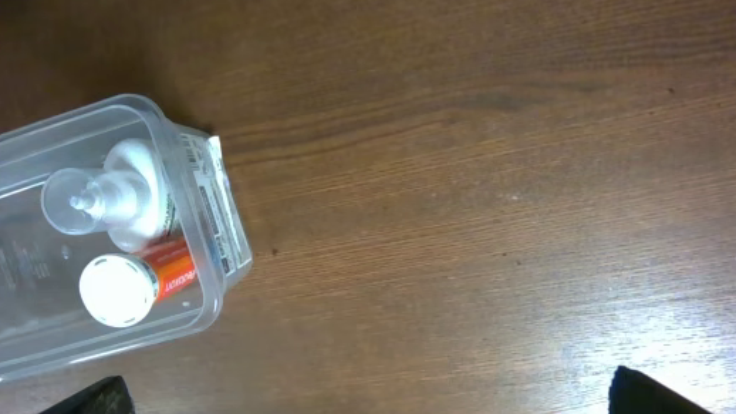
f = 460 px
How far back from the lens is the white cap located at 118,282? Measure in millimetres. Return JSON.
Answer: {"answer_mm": 208}
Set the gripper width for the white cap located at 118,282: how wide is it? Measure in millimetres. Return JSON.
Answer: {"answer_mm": 34}
